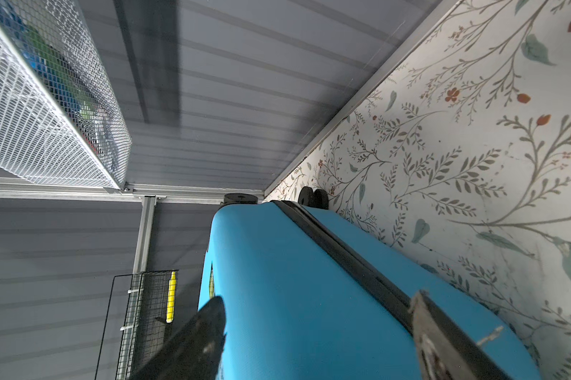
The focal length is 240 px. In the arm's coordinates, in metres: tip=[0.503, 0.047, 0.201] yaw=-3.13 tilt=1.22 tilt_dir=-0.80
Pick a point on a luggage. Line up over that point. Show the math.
Luggage: at (315, 336)
Spot straight below the gripper: (539, 279)
Error right in the image ≈ -0.044 m
Error up in the image ≈ -0.022 m
Image right, in the arm's axes = (cos(yaw), sin(yaw)) = (cos(-3.13), sin(-3.13)) = (-1.000, -0.012)
Image up, in the arm's axes = (-sin(yaw), cos(yaw)) = (0.012, -1.000)
Move = error right × image right + error up × image up = -0.044 × (-1.000, -0.012) + (-0.022) × (0.012, -1.000) = (0.044, 0.023) m
Goal = tip + move = (0.503, 0.047) + (0.044, 0.023) = (0.547, 0.070) m
Distance to move = √(0.044² + 0.023²) = 0.050 m
Lined up before the move (within 0.02 m)? 0.050 ≥ 0.02, so no
